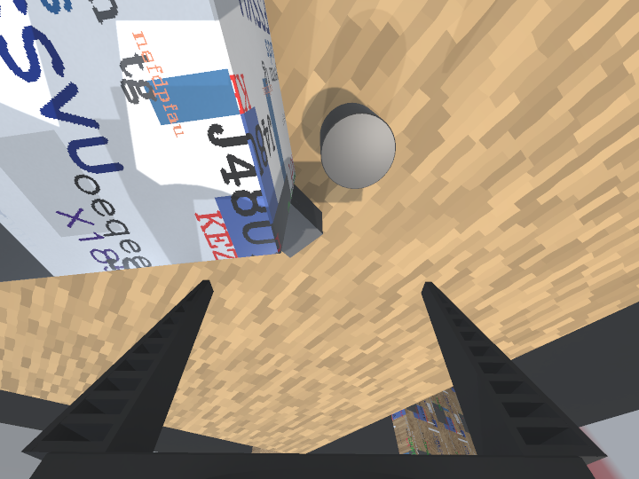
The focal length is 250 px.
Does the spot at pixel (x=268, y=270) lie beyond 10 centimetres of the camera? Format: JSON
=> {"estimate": true}
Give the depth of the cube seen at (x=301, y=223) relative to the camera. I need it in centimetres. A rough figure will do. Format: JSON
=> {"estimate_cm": 15}
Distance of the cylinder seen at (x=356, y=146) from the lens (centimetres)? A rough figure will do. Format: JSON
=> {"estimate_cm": 12}
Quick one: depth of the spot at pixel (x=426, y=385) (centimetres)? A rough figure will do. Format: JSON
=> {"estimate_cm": 33}
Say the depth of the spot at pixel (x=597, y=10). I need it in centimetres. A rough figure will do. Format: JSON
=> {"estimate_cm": 12}
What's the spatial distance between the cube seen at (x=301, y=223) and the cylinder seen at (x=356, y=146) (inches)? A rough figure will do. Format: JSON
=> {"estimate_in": 2}
